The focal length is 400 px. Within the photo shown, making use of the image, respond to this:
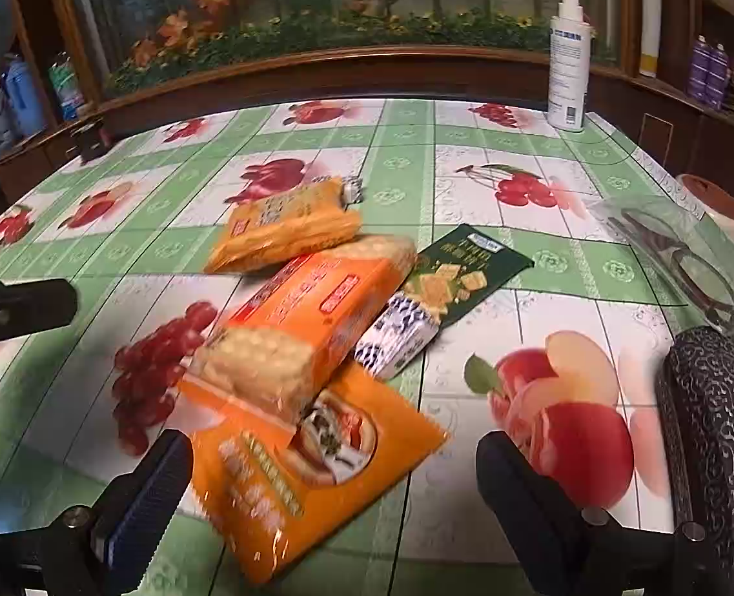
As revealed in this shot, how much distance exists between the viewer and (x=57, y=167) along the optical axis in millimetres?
1082

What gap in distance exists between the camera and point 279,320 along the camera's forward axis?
0.16 metres

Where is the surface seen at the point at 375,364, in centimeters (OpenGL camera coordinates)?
(0.3, -2.6, -15.7)

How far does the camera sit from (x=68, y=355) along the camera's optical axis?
0.607ft

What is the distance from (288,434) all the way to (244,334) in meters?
0.05

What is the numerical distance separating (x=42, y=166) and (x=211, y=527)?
62.56 inches

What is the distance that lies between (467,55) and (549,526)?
1130 mm

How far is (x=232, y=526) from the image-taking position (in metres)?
0.11

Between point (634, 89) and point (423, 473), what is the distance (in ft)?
4.13

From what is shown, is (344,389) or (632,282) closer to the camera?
(344,389)

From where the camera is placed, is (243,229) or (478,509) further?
(243,229)

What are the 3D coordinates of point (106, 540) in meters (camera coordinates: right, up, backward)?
(-0.049, -0.046, -0.053)

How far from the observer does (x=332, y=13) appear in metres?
0.94

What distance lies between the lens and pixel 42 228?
12.93 inches

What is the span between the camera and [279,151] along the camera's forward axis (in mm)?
361

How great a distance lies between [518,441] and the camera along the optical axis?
138 millimetres

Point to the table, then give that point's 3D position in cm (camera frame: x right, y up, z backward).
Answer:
(567, 282), at (11.2, 1.0, -20.2)

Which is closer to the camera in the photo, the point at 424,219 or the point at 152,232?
the point at 424,219
